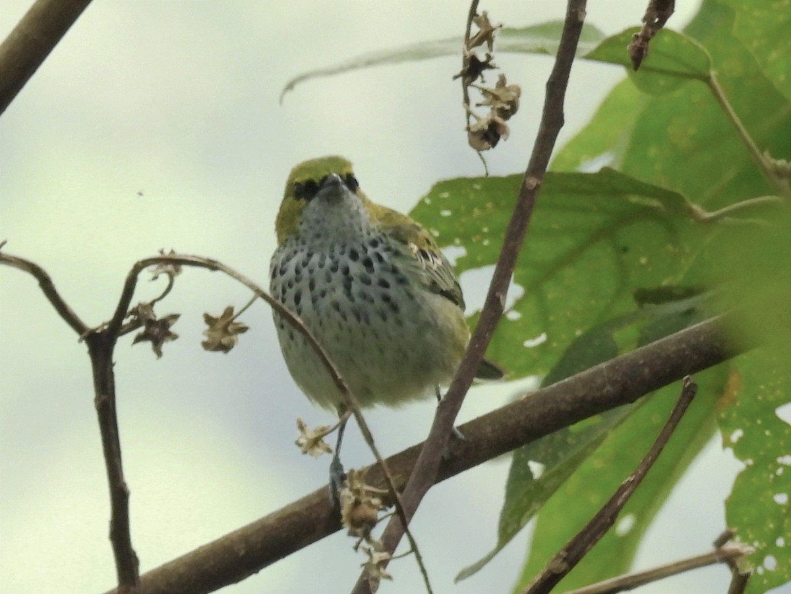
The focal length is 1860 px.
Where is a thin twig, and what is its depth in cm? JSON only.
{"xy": [114, 459], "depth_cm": 52.0}
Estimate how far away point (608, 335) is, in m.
0.644
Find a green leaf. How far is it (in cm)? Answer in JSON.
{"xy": [453, 47], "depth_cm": 64.3}
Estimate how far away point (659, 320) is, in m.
0.645
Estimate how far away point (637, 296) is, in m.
0.664
